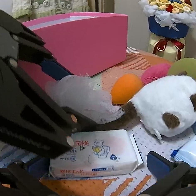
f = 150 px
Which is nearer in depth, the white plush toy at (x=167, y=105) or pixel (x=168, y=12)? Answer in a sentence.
The white plush toy at (x=167, y=105) is the nearer one.
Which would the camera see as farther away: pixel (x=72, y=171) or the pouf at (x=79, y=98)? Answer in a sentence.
I think the pouf at (x=79, y=98).
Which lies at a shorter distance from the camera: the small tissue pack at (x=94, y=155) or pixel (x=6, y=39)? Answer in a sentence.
Pixel (x=6, y=39) is closer.
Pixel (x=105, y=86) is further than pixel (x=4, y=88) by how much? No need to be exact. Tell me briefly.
19 centimetres behind.
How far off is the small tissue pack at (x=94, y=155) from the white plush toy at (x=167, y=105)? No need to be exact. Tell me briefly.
Somewhere around 9 centimetres.
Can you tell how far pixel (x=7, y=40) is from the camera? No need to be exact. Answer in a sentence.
The camera is 10 centimetres from pixel (x=7, y=40).
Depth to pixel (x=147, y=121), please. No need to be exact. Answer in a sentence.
That's 16 centimetres.
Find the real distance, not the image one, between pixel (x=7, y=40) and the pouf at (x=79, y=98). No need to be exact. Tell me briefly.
9 centimetres or so.
